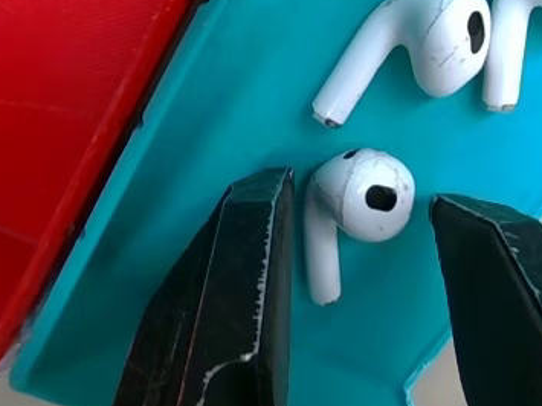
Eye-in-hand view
How far away does the point at (437, 196) sit from the point where this was shot? Answer: 0.101 m
Please determine how far apart the point at (500, 142) and the point at (536, 139) are. Answer: 0.007 m
distance the point at (541, 162) and the point at (130, 78) Answer: 0.073 m
